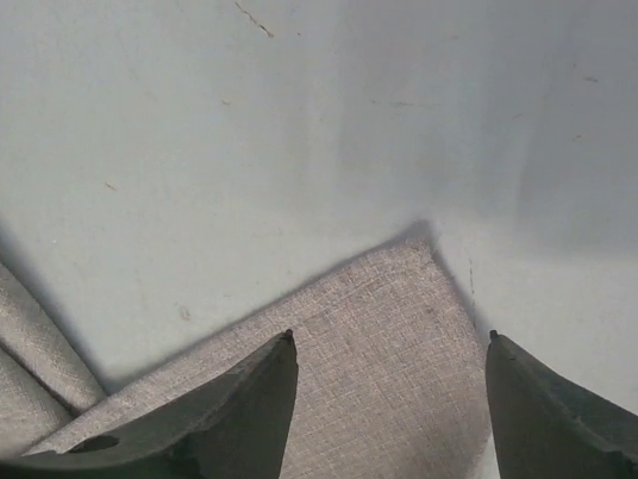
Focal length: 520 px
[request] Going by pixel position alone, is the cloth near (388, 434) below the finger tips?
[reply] Yes.
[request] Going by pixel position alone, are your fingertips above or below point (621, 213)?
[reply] The fingertips appear below point (621, 213) in the image.
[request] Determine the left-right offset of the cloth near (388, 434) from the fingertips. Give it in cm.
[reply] Roughly 0.1 cm to the left.
